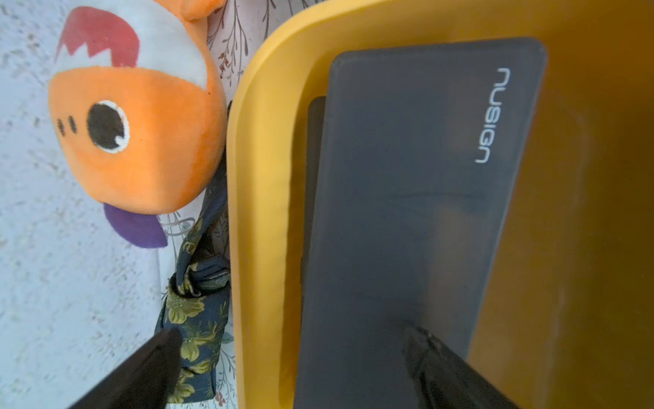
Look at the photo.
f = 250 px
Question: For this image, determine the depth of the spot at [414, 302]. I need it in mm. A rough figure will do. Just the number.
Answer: 98

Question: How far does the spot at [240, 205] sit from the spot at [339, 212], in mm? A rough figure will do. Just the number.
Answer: 48

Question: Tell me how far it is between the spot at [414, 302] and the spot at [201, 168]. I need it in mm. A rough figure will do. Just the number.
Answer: 120

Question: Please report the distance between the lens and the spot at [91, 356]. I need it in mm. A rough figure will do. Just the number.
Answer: 224

